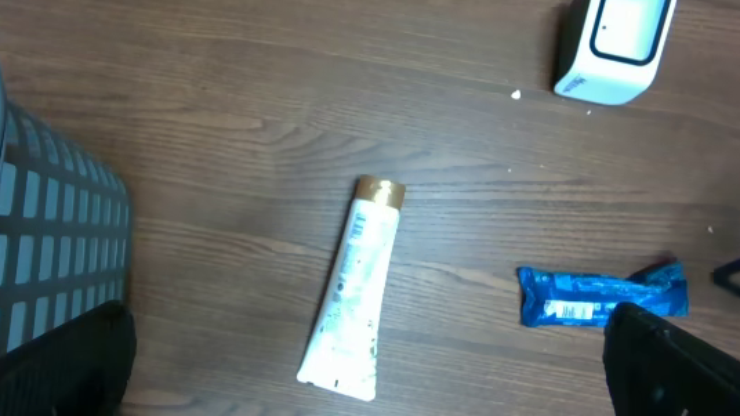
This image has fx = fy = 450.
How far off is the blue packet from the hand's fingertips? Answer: 42.8 centimetres.
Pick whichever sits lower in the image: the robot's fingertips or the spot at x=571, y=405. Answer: The spot at x=571, y=405.
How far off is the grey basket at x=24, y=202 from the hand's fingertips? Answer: 23.4 centimetres.
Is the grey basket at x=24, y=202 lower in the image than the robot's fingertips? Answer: No.
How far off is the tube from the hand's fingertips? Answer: 37.4 centimetres.
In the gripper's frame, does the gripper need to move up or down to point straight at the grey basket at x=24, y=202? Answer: Down.
